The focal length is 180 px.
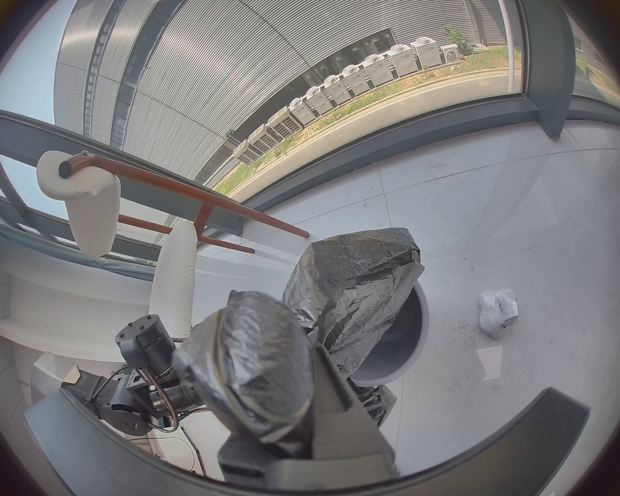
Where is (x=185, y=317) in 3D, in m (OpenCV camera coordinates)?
(-0.226, 0.124, 0.265)

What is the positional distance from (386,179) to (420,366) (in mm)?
563

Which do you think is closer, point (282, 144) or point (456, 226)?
point (456, 226)

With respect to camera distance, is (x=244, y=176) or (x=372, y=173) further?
(x=244, y=176)

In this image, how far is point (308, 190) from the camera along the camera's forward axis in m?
0.746

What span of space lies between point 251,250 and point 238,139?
50.8cm

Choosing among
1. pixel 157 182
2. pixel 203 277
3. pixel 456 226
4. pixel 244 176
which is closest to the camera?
pixel 157 182

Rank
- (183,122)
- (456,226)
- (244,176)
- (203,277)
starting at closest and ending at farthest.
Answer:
(456,226)
(183,122)
(244,176)
(203,277)

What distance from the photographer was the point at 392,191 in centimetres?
52.1

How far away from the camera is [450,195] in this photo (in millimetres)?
412

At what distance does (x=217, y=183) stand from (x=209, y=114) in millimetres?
381

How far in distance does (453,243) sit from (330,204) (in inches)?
16.97

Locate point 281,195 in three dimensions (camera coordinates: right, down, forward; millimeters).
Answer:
(-131, -238, 786)

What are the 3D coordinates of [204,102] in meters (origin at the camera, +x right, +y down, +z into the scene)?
(-0.355, -0.498, 0.441)

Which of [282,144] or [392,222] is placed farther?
[282,144]

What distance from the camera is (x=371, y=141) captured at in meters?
0.550

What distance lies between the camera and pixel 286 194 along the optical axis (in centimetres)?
77.5

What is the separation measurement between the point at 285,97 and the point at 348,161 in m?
0.299

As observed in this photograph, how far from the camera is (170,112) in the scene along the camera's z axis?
445 millimetres

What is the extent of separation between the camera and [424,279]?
0.415m

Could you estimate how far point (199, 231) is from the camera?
0.403 m

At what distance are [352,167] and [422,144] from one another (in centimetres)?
25.9

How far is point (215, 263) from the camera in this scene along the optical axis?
112.6 cm
